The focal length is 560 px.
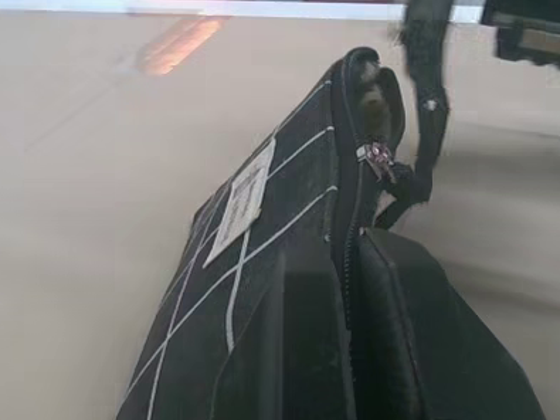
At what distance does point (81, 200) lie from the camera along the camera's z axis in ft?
1.084

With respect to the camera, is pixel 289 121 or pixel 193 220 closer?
pixel 289 121

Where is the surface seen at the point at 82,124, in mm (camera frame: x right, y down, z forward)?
(-148, -65, 428)

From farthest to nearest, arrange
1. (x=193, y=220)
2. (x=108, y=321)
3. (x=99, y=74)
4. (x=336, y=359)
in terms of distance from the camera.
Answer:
(x=99, y=74), (x=193, y=220), (x=108, y=321), (x=336, y=359)

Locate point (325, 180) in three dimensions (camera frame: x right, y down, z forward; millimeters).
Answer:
(11, -7, 135)

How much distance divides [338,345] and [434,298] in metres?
0.015

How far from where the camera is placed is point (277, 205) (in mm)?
159

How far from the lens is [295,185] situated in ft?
0.506

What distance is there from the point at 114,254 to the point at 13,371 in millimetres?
76

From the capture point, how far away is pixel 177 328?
0.163m

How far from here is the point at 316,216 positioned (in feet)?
0.418

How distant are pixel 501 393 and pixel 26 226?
0.301 metres

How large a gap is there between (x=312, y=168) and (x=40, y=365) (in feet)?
0.481

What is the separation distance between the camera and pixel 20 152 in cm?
39.4

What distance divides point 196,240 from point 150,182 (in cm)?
12.6

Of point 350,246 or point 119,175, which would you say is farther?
point 119,175

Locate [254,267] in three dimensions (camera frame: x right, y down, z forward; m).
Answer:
(-0.006, 0.015, 0.144)

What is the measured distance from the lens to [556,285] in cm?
24.5

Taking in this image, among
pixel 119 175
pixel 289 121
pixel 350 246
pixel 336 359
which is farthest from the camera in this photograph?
pixel 119 175

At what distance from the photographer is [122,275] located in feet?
0.874

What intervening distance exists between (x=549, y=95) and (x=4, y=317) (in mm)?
405

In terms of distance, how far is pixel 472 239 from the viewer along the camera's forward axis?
0.277 meters

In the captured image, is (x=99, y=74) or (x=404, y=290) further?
(x=99, y=74)
